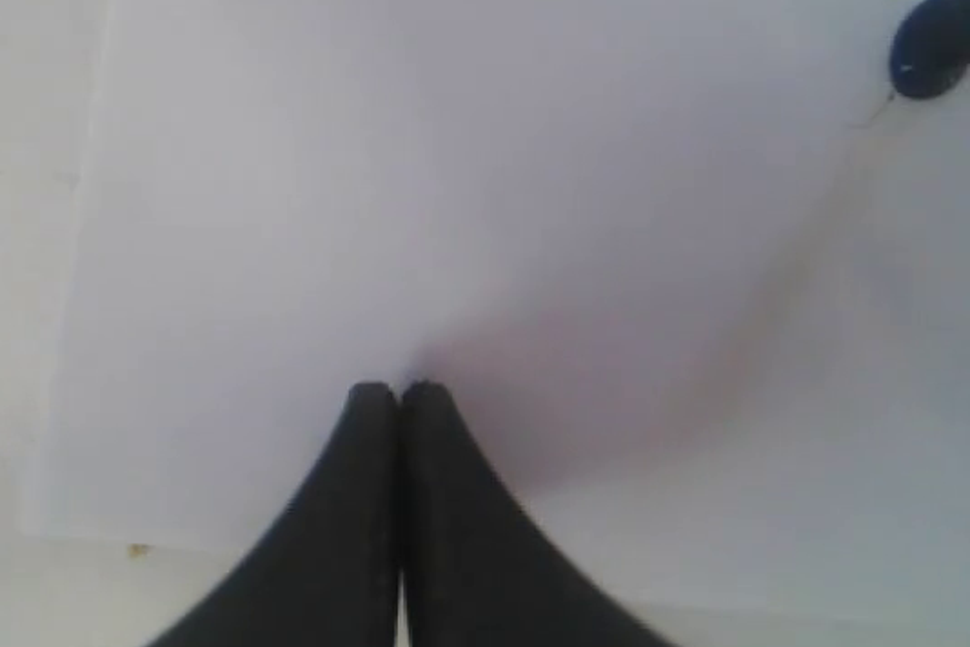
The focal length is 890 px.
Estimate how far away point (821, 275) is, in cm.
13.7
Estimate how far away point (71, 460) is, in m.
0.123
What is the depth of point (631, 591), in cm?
13.2
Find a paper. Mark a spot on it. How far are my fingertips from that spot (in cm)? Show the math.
Where the fingertips would meet: at (398, 450), depth ≈ 12.0 cm
Paper: at (484, 102), depth ≈ 13.2 cm
Forward = object depth − fingertip depth = 13.2 − 12.0 = 1.2 cm
Right of the fingertips ≈ 1.3 cm
Down from the fingertips ≈ -4.8 cm
Total distance = √(forward² + right² + down²) = √(1.2² + 1.3² + (-4.8)²) = 5.1 cm
